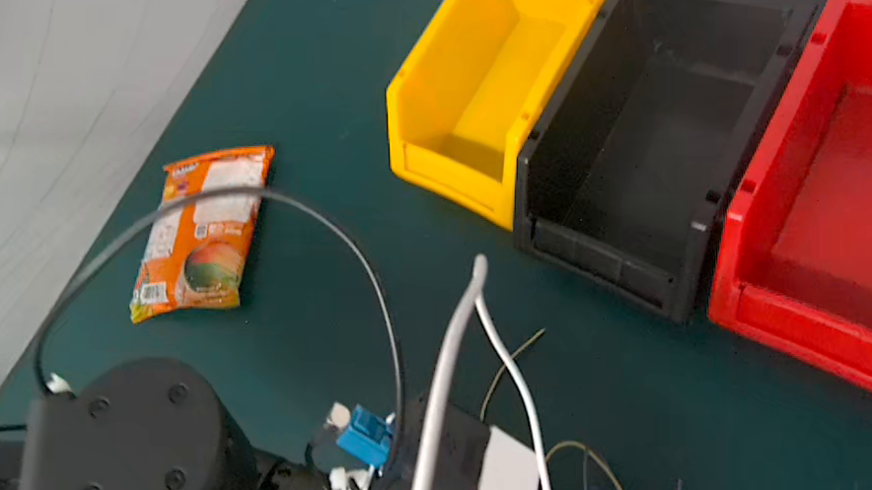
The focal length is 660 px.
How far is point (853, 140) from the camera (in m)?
0.404
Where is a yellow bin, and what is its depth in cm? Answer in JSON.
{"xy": [484, 67], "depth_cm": 54.7}
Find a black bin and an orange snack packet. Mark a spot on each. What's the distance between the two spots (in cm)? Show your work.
Black bin: at (636, 150), depth ≈ 46.8 cm
Orange snack packet: at (195, 240), depth ≈ 60.8 cm
Offset in the image plane ≈ 35.8 cm
Depth offset = 60.8 − 46.8 = 14.0 cm
Total distance = √(offset in the image plane² + depth offset²) = √(35.8² + 14.0²) = 38.4 cm
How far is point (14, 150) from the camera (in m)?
0.689
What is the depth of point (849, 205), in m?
0.389
